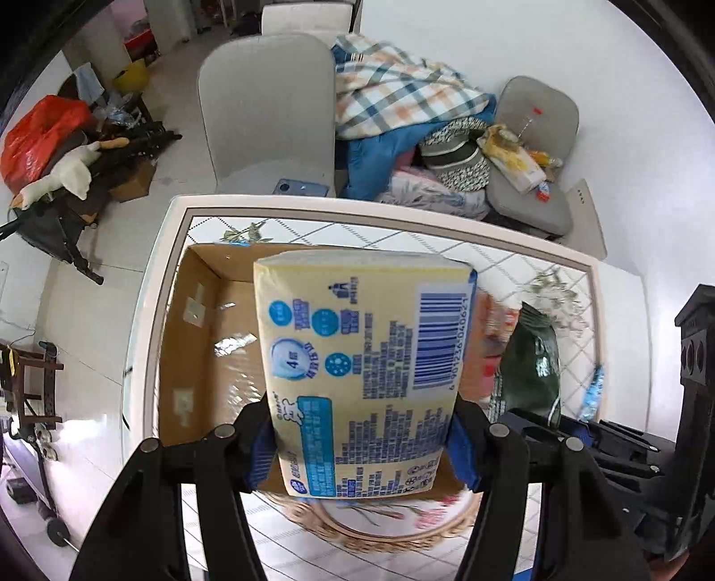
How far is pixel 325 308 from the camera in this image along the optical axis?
0.249 feet

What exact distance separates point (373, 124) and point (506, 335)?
0.70 m

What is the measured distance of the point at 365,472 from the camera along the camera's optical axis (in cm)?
9.1

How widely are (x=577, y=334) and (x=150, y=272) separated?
0.78 meters

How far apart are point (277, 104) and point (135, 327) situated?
641 millimetres

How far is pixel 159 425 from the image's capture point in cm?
21.6

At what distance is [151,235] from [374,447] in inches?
63.42

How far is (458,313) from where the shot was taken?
81 millimetres

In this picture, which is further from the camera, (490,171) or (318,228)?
(490,171)

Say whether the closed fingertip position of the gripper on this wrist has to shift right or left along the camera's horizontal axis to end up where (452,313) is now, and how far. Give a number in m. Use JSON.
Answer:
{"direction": "right", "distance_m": 0.029}

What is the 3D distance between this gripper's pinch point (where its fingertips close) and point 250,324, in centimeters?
26.9

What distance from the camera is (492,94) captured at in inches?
26.39

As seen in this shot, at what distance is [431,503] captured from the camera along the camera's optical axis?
312 mm

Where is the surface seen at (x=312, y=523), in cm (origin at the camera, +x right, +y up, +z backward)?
(-6.9, -31.4, -29.3)

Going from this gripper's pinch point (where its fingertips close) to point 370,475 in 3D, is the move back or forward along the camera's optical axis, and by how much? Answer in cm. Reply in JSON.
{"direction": "back", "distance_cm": 3.8}

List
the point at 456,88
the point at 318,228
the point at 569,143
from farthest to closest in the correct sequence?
the point at 569,143, the point at 456,88, the point at 318,228

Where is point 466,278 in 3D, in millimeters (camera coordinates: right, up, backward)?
(32, 8, -79)

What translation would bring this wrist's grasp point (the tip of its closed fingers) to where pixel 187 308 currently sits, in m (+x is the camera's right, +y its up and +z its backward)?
(-0.210, 0.029, -0.155)

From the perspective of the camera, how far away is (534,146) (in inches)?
32.12

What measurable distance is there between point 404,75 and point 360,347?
0.89 m

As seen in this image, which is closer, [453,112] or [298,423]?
[298,423]

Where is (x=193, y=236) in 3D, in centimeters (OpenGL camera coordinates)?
(-28.5, 11.5, -39.4)

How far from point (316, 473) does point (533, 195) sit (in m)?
1.12

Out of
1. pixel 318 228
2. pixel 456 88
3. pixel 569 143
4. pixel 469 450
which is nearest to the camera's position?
pixel 469 450

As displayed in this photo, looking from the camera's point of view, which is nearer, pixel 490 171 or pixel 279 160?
pixel 279 160

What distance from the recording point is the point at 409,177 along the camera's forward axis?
890mm

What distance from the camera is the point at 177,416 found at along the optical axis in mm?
253
